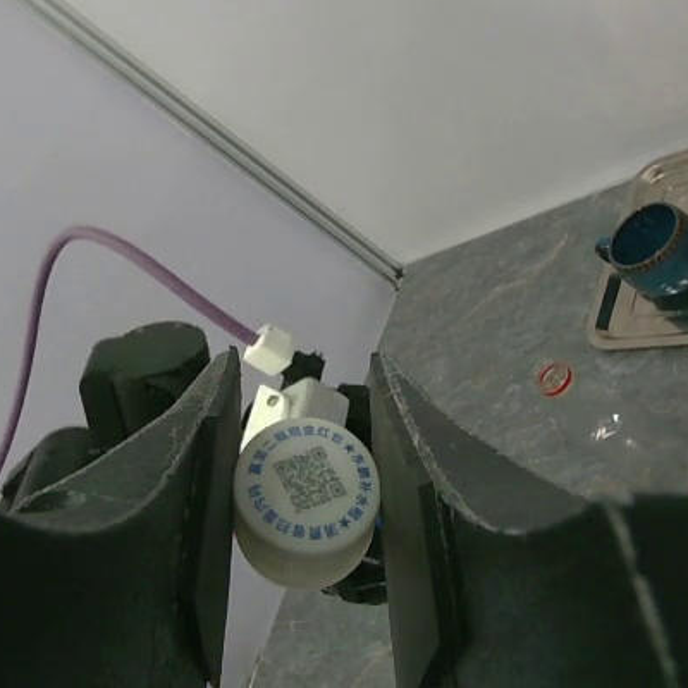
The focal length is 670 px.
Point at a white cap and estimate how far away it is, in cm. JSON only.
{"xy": [307, 491], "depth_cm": 11.1}
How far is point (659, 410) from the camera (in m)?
0.602
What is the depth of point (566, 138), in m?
0.841
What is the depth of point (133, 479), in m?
0.082
